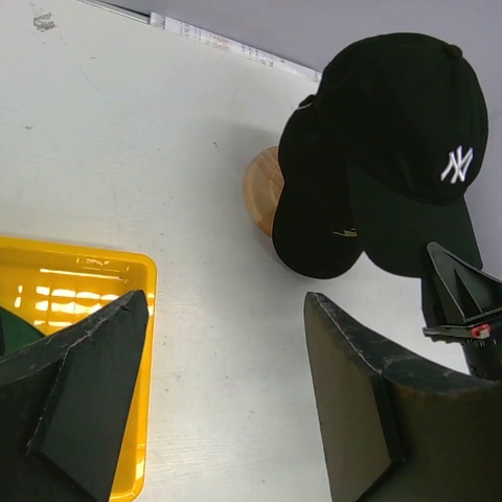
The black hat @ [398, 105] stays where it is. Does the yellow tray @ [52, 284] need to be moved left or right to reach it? right
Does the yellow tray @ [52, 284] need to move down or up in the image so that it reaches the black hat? up
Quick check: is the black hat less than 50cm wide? yes
